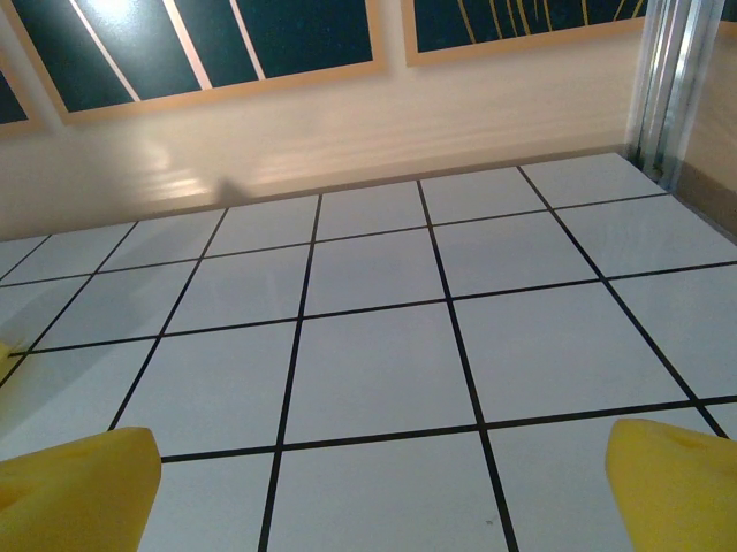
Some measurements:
Along the viewing direction, how far away is the spot at pixel (x=220, y=31)? Answer: Approximately 0.413 m.
Looking at this photo, what's the depth of the spot at pixel (x=331, y=260)? Answer: Close to 0.361 m.
How far do you reckon the spot at pixel (x=445, y=250) is from the spot at pixel (x=70, y=460)? Answer: Just about 0.299 m.
What distance separates the spot at pixel (x=445, y=250) from the camera? Answer: 0.350 m or so.
Could you check if the spot at pixel (x=364, y=230) is closer to the camera than 0.18 m? Answer: No.
0.8 m — is the spot at pixel (x=47, y=61) closer than that to the camera? Answer: Yes.
